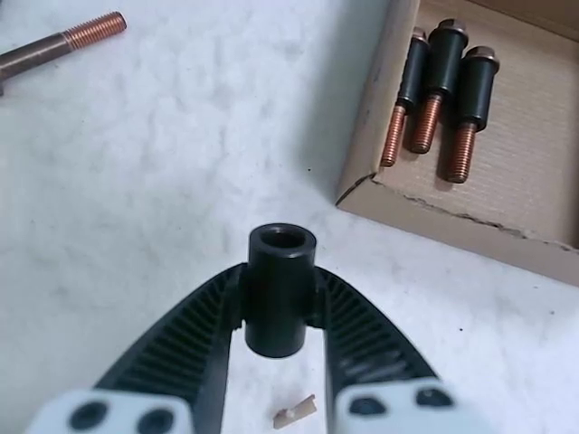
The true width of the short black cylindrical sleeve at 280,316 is 0.8 inches.
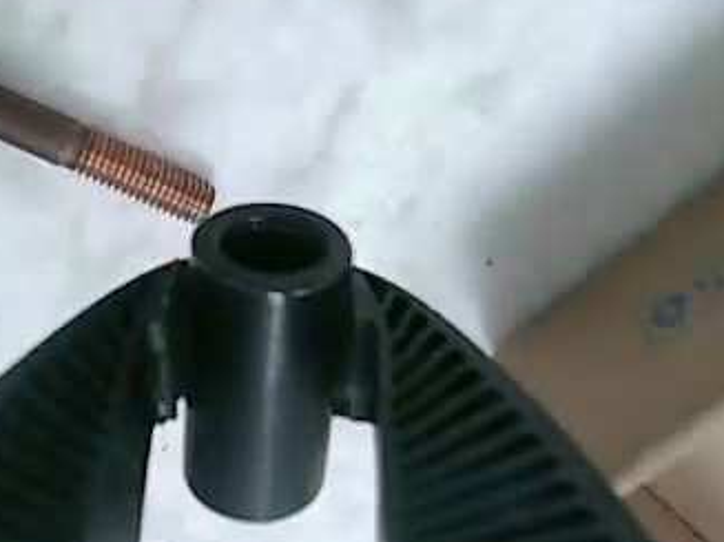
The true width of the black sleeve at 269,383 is 1.1 inches.
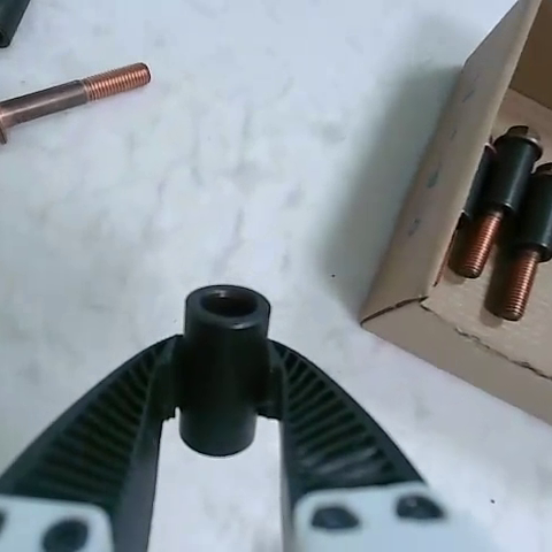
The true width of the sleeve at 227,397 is 0.9 inches.
